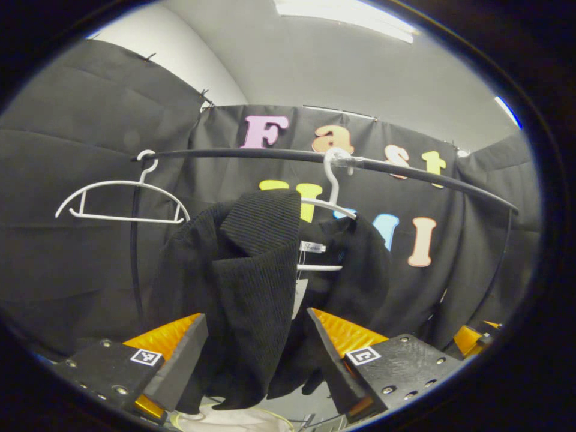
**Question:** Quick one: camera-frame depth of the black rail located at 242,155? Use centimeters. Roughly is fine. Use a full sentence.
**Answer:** The distance between the lens and the black rail located at 242,155 is 32 cm.

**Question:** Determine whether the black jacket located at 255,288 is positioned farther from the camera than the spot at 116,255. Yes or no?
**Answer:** no

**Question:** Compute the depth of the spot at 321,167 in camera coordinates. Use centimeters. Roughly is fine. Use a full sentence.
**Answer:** From where the picture was taken, the spot at 321,167 is about 108 cm away.

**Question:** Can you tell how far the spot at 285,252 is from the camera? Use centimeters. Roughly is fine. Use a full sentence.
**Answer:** From where the picture was taken, the spot at 285,252 is about 17 cm away.

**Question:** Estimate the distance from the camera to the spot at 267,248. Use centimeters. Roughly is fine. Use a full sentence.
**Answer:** From the lens, the spot at 267,248 is about 17 cm away.

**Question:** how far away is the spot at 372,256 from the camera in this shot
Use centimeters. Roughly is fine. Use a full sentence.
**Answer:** In this image, the depth of the spot at 372,256 is roughly 27 cm.

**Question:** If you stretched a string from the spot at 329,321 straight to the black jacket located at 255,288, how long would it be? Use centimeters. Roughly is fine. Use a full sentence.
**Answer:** The Euclidean distance from the spot at 329,321 to the black jacket located at 255,288 measures 7 cm.

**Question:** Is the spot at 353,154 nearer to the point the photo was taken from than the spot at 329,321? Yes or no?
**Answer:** no

